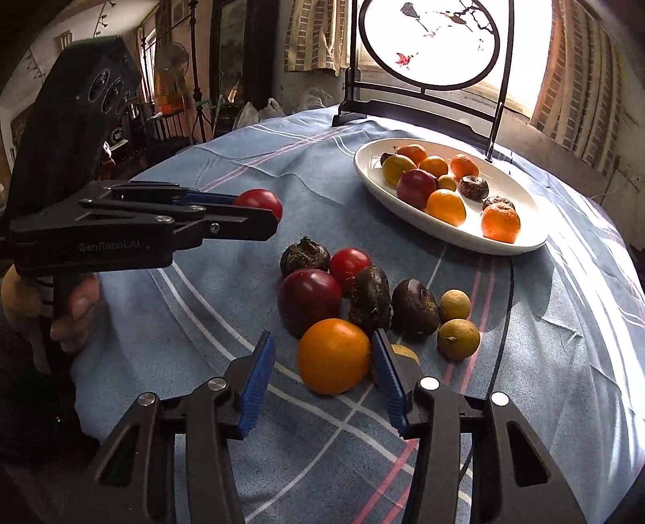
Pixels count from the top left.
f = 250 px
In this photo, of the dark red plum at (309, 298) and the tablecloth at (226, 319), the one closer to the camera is the dark red plum.
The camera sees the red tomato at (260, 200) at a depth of 14.0 centimeters.
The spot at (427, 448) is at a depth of 4.9 centimeters.
